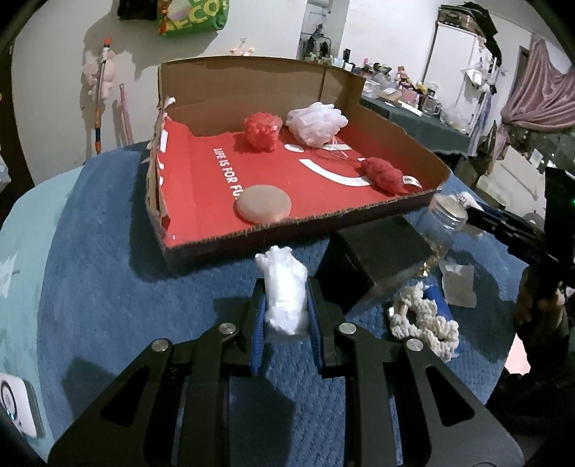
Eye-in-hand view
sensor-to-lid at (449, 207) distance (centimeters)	15.5
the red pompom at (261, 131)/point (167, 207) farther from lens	red pompom at (261, 131)
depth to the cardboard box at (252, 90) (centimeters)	30.8
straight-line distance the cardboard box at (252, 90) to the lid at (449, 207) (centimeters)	32.4
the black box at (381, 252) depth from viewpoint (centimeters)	12.1
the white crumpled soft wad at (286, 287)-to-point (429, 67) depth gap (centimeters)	117.7
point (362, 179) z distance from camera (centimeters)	29.9
